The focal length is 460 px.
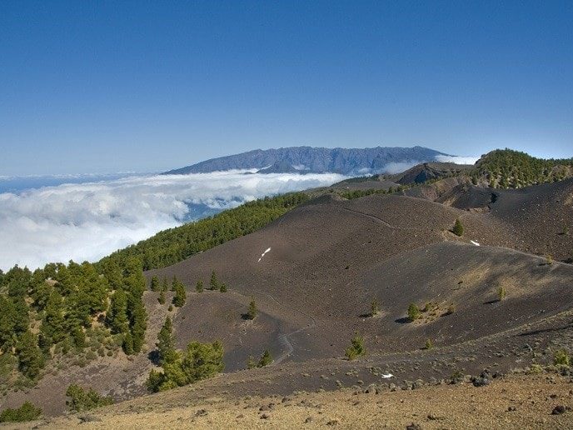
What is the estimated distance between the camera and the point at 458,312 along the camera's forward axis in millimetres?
48584

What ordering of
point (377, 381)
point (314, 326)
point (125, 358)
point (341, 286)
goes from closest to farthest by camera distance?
1. point (377, 381)
2. point (125, 358)
3. point (314, 326)
4. point (341, 286)

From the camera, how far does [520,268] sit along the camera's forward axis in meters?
51.8

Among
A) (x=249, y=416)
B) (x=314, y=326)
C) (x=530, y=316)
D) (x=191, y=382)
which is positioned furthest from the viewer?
(x=314, y=326)

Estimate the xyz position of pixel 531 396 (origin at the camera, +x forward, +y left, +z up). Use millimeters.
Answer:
(16792, -9136, -6750)

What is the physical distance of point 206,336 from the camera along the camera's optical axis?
55.3m

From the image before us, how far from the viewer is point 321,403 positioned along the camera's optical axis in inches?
807

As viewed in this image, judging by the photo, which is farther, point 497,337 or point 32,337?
point 32,337

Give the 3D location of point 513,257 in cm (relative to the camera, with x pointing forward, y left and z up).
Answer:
(5584, -2808, -522)

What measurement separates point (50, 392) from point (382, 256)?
2067 inches

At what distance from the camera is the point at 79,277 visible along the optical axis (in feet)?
182

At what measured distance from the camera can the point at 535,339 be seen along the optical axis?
1134 inches

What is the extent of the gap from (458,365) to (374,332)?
87.6ft

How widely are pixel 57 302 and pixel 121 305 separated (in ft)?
21.6

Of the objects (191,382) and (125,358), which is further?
(125,358)

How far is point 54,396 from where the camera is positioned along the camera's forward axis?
42.4 meters

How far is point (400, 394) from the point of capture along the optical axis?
66.7 feet

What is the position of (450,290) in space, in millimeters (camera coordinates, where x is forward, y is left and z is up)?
(55242, -20088, -9218)

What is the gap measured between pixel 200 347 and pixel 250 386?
28.0ft

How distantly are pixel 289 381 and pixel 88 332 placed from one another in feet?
107

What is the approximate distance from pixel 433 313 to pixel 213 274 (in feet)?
114

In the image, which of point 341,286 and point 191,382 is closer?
point 191,382

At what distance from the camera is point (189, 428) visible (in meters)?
18.2
